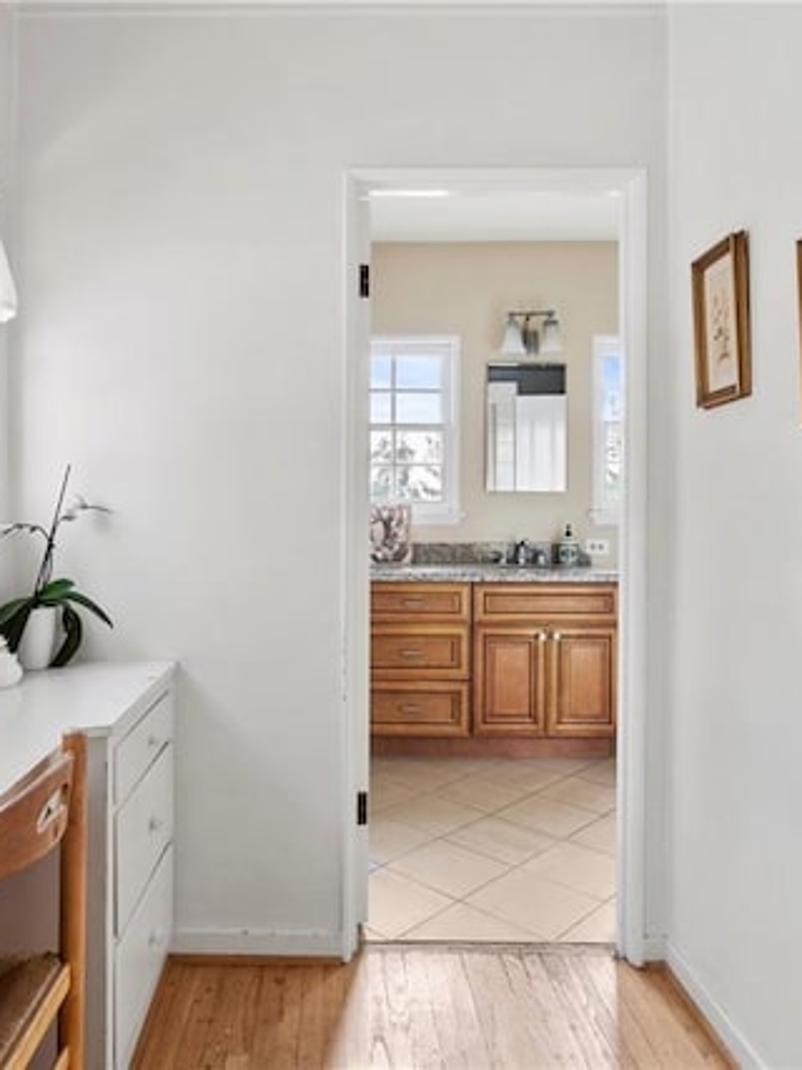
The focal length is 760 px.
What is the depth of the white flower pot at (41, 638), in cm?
199.8
